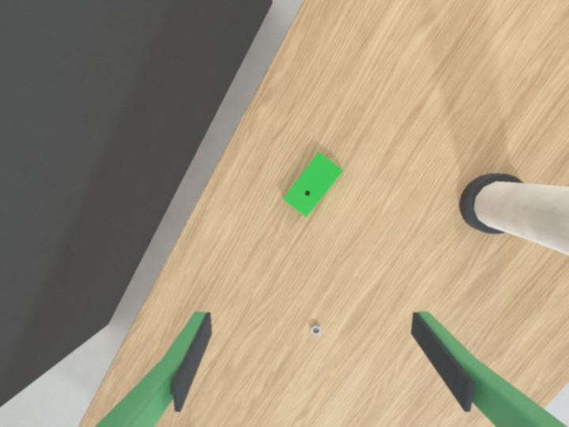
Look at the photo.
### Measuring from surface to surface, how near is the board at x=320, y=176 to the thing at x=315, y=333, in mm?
187 millimetres

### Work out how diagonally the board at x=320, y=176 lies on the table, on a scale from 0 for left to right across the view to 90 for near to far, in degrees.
53°

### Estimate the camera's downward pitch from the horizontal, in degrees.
80°

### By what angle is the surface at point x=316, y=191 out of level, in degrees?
0°

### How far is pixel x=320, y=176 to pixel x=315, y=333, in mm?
265 millimetres

